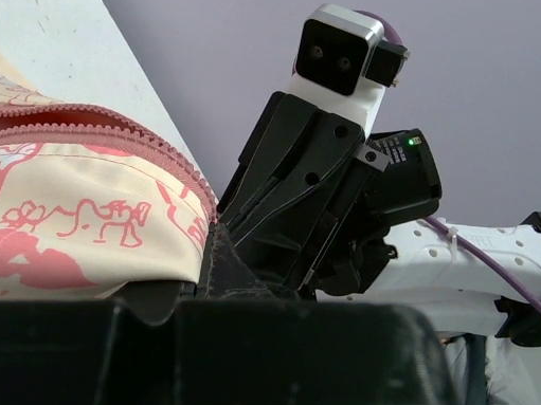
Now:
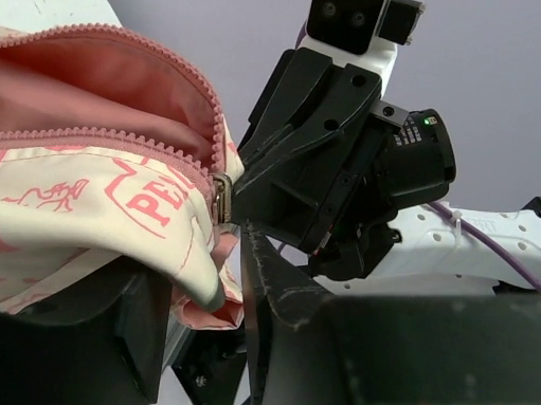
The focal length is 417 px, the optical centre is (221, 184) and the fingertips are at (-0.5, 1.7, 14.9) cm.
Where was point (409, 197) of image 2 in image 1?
[399, 213]
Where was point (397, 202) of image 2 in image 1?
[388, 219]
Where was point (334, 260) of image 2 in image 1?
[329, 276]
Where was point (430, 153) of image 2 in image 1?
[415, 173]
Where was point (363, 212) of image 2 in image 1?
[356, 230]
